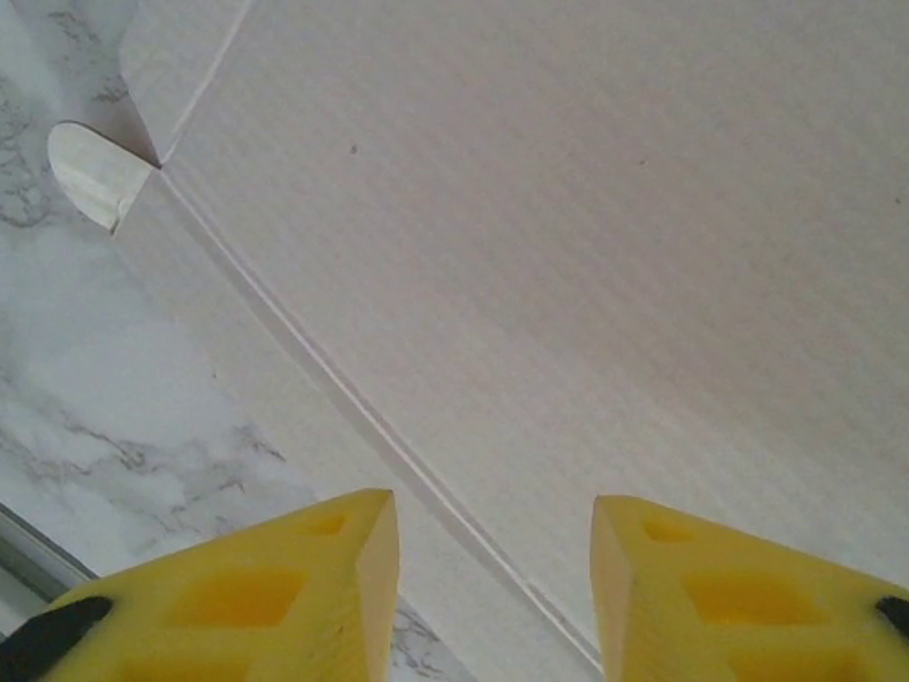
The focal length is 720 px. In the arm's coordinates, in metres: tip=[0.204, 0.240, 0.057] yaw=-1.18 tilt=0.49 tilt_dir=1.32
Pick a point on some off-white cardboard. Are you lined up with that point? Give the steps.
Off-white cardboard: at (610, 151)
Going straight down, the gripper lands at: (594, 408)
Error right in the image ≈ 0.003 m
Error up in the image ≈ 0.049 m
Image right, in the arm's axes = (cos(yaw), sin(yaw)) = (cos(-1.18), sin(-1.18)) = (0.381, -0.925)
Image up, in the arm's axes = (-sin(yaw), cos(yaw)) = (0.925, 0.381)
Move = error right × image right + error up × image up = 0.003 × (0.381, -0.925) + 0.049 × (0.925, 0.381) = (0.046, 0.016) m
Goal = tip + move = (0.204, 0.240) + (0.046, 0.016) = (0.250, 0.256) m
Distance to move = √(0.046² + 0.016²) = 0.049 m
Lined up (within 0.02 m)? 0.049 ≥ 0.02, so no
